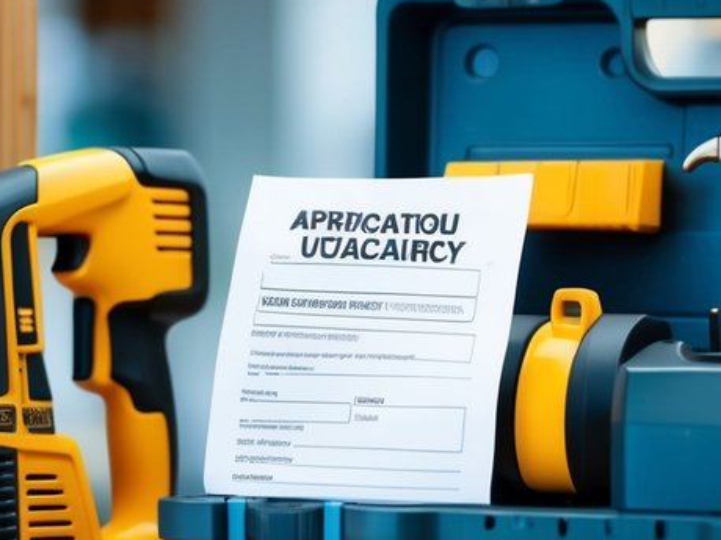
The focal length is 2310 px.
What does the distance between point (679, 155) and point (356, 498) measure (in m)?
0.24

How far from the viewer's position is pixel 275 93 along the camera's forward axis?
232 inches

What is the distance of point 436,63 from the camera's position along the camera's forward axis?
110 cm

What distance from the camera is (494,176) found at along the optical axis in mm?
991

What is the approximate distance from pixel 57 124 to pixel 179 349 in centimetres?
64

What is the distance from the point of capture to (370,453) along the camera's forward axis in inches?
36.5

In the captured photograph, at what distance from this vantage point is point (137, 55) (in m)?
5.58

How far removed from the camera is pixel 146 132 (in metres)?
5.45

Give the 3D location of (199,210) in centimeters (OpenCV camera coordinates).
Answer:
(-7, -3, 107)

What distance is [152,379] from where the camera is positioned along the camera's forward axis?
1.07 meters

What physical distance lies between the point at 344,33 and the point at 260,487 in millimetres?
5259

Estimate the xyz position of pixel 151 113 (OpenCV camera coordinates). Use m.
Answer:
(-0.51, -0.38, 5.58)

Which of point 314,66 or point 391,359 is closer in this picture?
point 391,359

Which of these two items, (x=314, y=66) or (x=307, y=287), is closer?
(x=307, y=287)

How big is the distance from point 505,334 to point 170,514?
157mm

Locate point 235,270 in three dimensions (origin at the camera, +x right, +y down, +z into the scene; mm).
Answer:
(-53, 0, 984)

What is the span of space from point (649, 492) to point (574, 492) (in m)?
0.06

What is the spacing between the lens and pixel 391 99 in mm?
1076

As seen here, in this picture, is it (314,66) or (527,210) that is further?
(314,66)

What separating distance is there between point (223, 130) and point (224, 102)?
0.07 m

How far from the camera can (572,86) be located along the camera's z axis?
107cm
